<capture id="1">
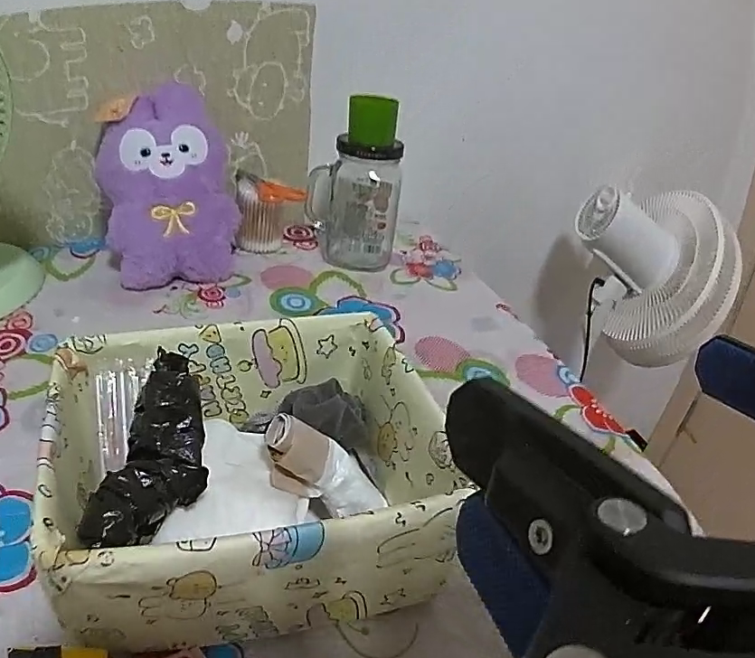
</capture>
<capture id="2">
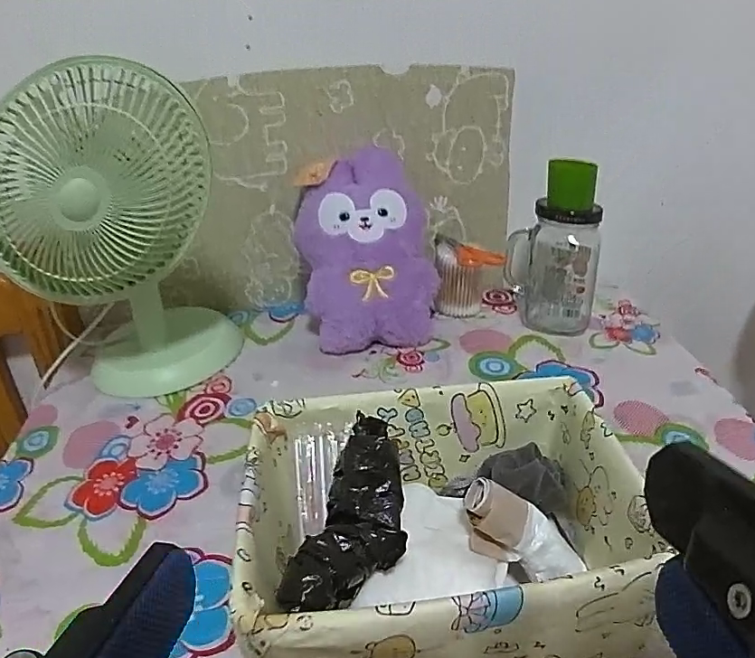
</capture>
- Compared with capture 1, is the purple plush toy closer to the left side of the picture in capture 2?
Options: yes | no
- no
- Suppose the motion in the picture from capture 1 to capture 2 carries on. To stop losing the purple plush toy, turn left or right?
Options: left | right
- right
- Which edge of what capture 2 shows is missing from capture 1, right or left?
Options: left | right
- left
